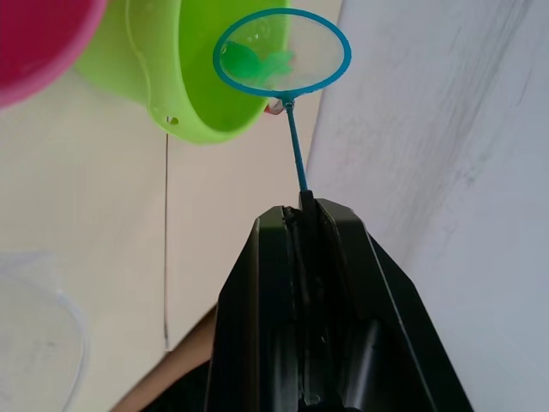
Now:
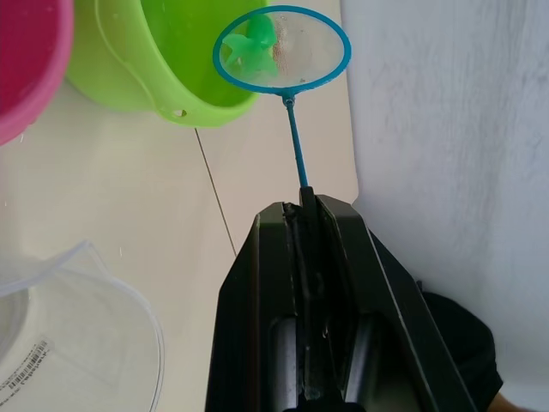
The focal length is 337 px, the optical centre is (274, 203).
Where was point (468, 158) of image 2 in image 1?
[414, 216]
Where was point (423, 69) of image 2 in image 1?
[401, 124]
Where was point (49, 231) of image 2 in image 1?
out of view
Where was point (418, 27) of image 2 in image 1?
[408, 85]
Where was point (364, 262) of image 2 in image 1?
on the gripper
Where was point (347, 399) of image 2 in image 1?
on the gripper
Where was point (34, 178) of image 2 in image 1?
out of view
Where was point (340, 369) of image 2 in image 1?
on the gripper
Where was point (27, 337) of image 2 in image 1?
out of view
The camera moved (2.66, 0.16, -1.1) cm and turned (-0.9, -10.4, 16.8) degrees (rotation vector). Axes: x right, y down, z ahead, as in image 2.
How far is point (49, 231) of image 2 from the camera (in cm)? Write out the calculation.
Match in image 1: out of view, so can't triangulate
Depth ≈ 21.7 cm
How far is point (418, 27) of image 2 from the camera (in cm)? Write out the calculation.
Match in image 1: (408, 85)
Lens distortion: small
Corrected for the turn = (408, 85) rotated by (0.9, 10.4, -16.8) degrees = (439, 22)
Disparity in x = 439 − 418 = 21 px
Pixels from centre = 439 − 274 = 165 px
Depth = (focal length × move right − pixels from centre × move ahead) ÷ disparity = (337 × 2.66 − 165 × (-1.1)) ÷ 21 = (896.42 − (-181.5)) ÷ 21 = 1077.92 ÷ 21 = 51.3 cm
